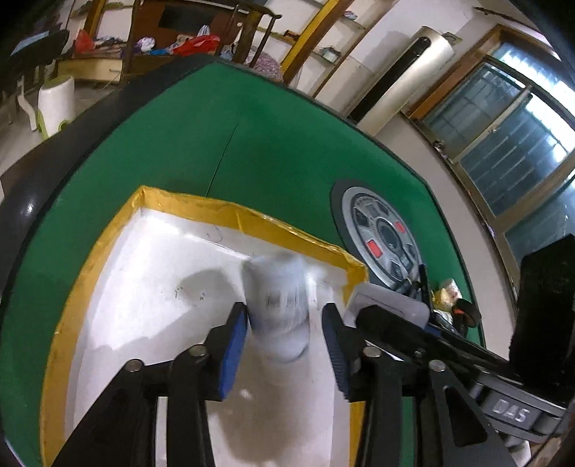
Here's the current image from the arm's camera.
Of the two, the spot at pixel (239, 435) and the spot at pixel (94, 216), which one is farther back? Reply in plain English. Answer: The spot at pixel (94, 216) is more distant.
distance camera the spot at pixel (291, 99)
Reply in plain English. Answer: I'd estimate 45.6 cm.
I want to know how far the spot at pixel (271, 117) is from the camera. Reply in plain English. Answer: Roughly 34.3 cm.
